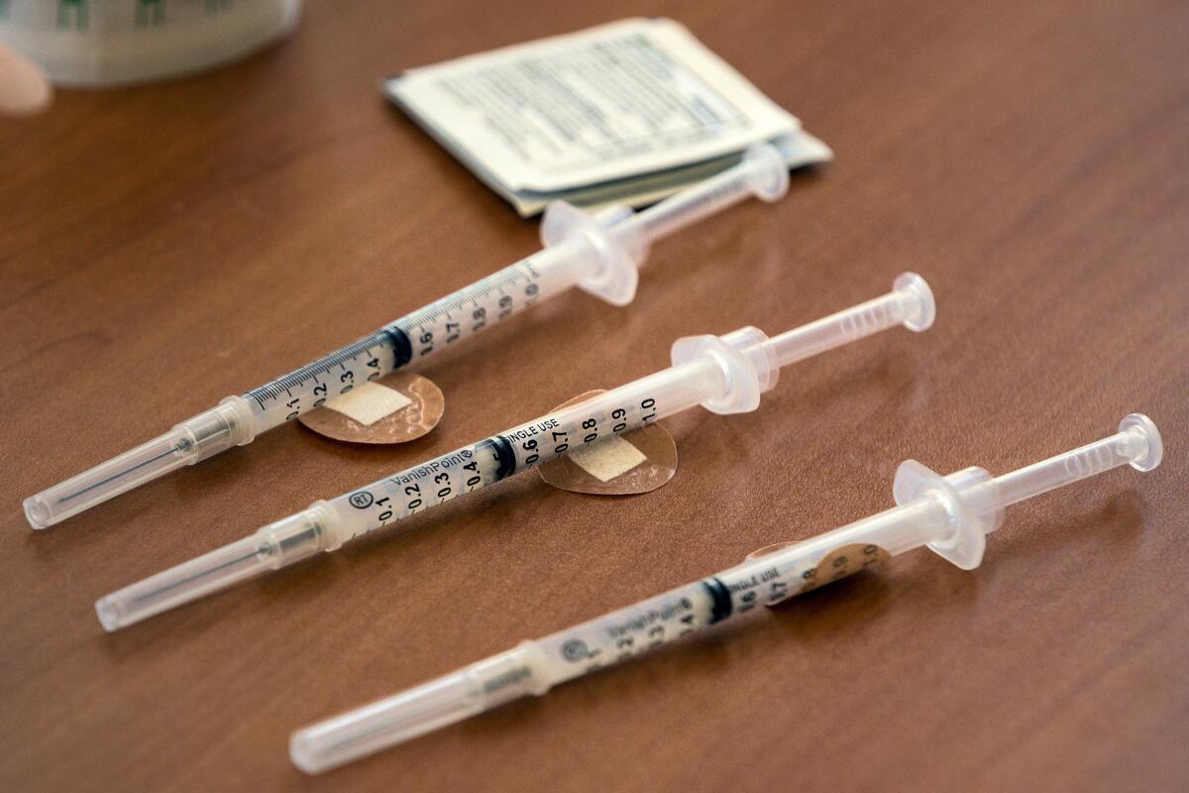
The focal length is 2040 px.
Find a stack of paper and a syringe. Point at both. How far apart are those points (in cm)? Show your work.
Stack of paper: at (598, 115), depth ≈ 41.5 cm
Syringe: at (729, 592), depth ≈ 30.6 cm
Difference in the image plane ≈ 8.8 cm
Depth difference = 41.5 - 30.6 = 10.9 cm
Total distance = √(difference in the image plane² + depth difference²) = √(8.8² + 10.9²) = 14.0 cm
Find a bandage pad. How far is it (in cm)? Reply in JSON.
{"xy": [380, 411], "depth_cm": 34.1}
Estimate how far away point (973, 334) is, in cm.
36.6
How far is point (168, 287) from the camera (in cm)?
36.6
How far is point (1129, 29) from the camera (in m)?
0.47
